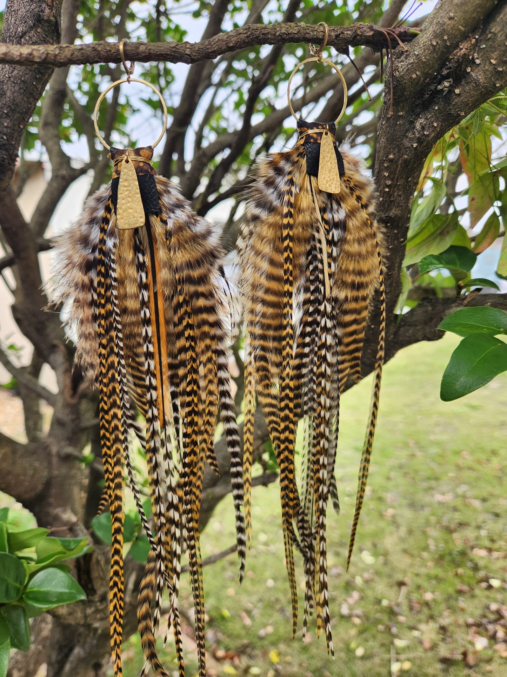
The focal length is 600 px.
The gold brass charm at column 129, row 198 — real length? No need to be exact. Write numbers in words.

three centimetres

Compute the depth of the gold brass charm at column 129, row 198 in camera coordinates. No need to be exact. Write numbers in words.

twenty-four centimetres

Before the grasp: does the gold brass charm at column 129, row 198 fit within a 2 centimetres grip aperture? True or false?

true

